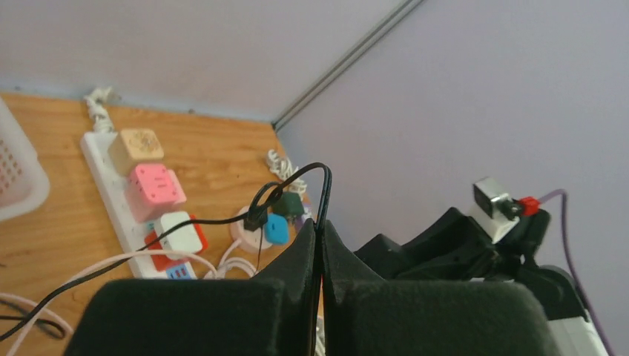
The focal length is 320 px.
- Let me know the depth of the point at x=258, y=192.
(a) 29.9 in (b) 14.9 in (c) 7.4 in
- (a) 29.9 in
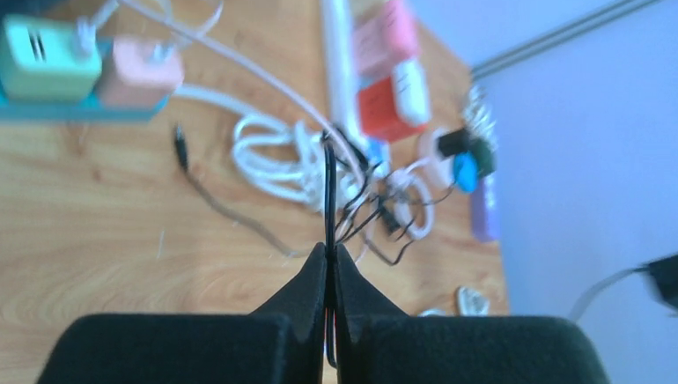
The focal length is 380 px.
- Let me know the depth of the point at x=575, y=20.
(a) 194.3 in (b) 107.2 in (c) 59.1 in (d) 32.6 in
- (d) 32.6 in
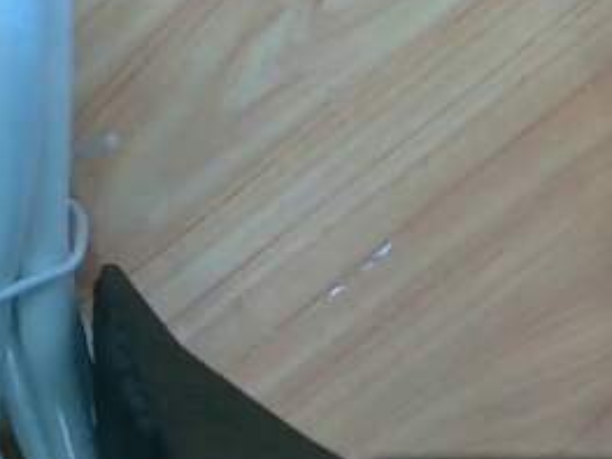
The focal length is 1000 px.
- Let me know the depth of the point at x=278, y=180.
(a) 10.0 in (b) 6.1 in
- (b) 6.1 in
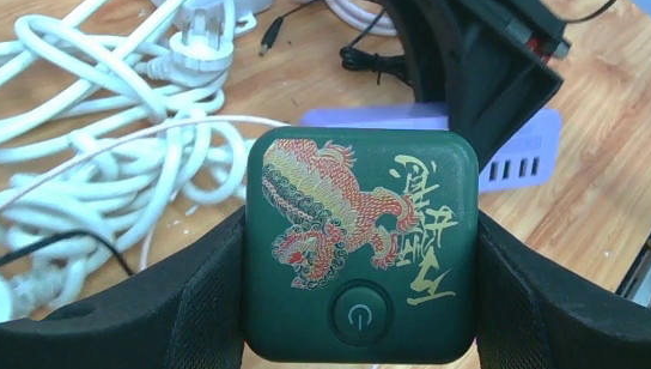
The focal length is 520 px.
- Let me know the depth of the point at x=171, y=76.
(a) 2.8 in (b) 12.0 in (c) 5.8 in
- (b) 12.0 in
